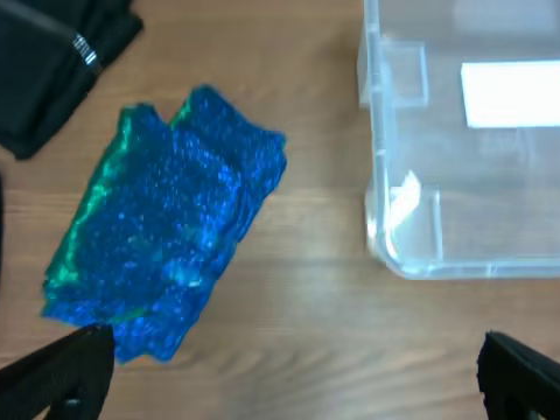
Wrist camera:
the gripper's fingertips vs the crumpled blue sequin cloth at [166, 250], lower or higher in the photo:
lower
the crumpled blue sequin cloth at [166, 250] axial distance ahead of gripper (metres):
0.211
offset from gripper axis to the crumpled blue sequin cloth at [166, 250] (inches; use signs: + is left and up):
(4.4, -4.1)
